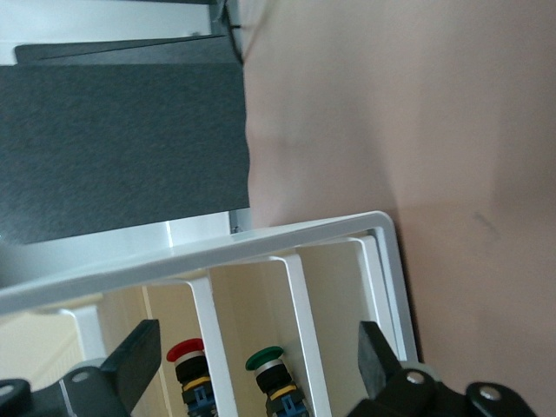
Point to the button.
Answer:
[188, 369]

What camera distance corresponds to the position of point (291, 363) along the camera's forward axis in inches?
11.99

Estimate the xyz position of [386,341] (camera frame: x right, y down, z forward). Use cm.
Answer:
(4.0, 5.0, 12.8)

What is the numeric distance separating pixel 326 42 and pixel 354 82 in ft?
0.209

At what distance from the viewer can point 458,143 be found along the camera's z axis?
206 mm

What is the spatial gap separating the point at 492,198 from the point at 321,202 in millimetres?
214

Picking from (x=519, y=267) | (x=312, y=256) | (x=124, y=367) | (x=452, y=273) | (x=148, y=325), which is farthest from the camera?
(x=312, y=256)

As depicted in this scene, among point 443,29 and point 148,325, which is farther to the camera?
point 443,29

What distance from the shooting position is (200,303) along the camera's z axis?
0.727 feet

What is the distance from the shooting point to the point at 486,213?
0.195m

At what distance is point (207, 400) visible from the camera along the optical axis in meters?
0.284

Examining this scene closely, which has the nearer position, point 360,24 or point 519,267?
point 519,267

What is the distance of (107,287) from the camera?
197 mm

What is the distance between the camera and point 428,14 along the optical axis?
0.693 feet

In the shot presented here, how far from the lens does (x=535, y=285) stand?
0.175 meters

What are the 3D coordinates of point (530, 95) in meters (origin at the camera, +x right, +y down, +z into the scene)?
(0.122, -0.057, 0.163)

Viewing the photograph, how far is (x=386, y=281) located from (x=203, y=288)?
14.3cm

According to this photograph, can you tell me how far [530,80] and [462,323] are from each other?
0.152 m
